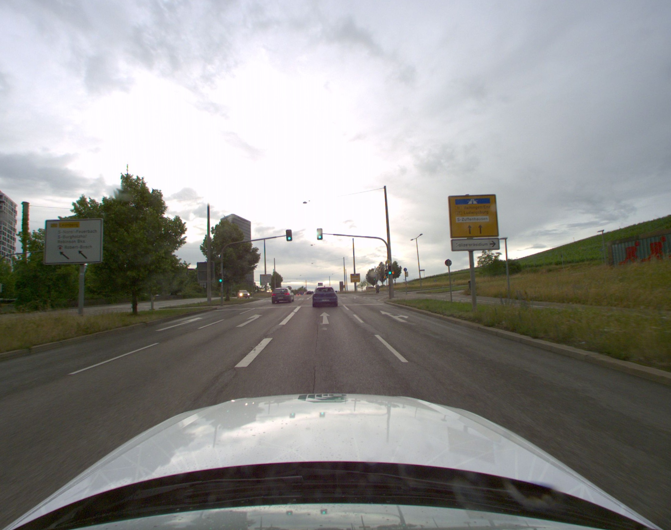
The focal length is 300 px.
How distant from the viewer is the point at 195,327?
1171 cm

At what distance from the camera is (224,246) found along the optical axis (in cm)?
3317

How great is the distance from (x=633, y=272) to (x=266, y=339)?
63.4 feet

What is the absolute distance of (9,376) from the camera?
538cm

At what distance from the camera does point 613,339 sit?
5892 mm

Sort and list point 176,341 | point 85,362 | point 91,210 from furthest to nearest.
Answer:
1. point 91,210
2. point 176,341
3. point 85,362

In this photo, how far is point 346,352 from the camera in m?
6.57

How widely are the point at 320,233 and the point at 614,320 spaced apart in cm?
2261

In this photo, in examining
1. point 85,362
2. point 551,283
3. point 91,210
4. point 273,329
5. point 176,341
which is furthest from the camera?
point 551,283

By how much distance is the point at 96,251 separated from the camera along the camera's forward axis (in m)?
11.4

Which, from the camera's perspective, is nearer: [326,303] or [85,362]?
[85,362]

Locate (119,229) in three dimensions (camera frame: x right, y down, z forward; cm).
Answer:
(-1186, -191, 1564)

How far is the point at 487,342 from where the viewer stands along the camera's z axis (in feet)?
24.9

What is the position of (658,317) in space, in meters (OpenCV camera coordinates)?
(6.58, 1.07, 6.44)

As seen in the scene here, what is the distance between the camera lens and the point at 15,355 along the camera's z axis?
7.20m

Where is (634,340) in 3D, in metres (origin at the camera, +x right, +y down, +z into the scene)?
(5.43, 1.37, 5.70)

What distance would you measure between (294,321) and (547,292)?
13.9m

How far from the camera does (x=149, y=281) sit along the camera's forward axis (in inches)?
638

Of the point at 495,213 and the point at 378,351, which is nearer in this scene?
the point at 378,351

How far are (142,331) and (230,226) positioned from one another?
2541 centimetres

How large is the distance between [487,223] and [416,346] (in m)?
8.15

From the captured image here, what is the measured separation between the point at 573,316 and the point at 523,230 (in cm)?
482

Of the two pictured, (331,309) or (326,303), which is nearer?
(331,309)
